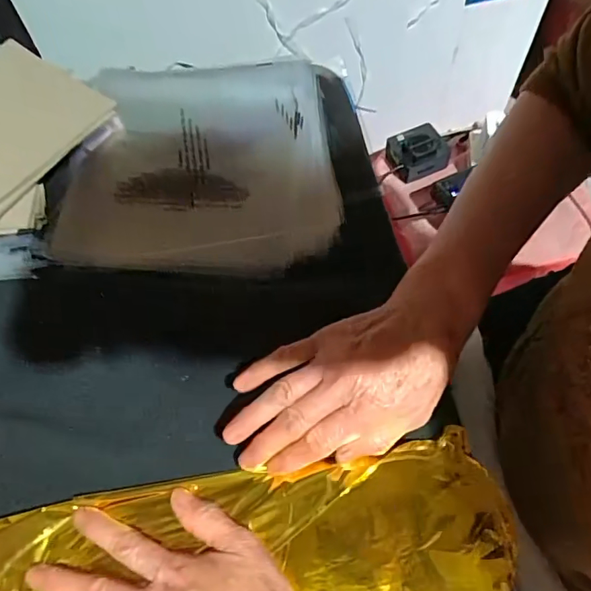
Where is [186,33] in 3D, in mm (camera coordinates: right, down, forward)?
(-138, -327, 666)

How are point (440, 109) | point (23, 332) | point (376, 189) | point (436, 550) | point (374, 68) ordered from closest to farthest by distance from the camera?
point (436, 550) < point (23, 332) < point (376, 189) < point (374, 68) < point (440, 109)

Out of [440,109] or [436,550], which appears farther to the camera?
[440,109]

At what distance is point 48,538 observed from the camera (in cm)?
31.3

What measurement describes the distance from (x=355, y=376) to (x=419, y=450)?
0.08 metres

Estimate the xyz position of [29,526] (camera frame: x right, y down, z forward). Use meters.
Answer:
(-0.181, 0.158, 0.315)

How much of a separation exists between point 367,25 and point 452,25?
5.06 inches

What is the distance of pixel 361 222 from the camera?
424mm

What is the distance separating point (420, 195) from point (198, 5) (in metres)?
0.39

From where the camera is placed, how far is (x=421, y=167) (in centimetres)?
76.8

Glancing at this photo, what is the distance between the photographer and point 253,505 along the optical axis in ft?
1.04

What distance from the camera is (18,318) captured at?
1.312ft

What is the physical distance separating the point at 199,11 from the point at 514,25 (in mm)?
460

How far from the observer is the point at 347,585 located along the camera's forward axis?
29.0 cm

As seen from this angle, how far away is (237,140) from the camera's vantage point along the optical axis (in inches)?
18.34

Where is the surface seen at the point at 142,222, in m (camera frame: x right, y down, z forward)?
(-0.136, -0.063, 0.445)

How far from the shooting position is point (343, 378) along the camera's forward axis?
30.6cm

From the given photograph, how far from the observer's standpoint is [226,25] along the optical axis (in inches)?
26.22

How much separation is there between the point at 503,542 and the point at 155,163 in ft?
1.38

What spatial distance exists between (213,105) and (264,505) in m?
0.37

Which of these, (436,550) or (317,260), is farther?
(317,260)

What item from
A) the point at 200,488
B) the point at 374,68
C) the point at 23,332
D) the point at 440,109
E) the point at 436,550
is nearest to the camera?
the point at 436,550

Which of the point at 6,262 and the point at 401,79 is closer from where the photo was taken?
the point at 6,262
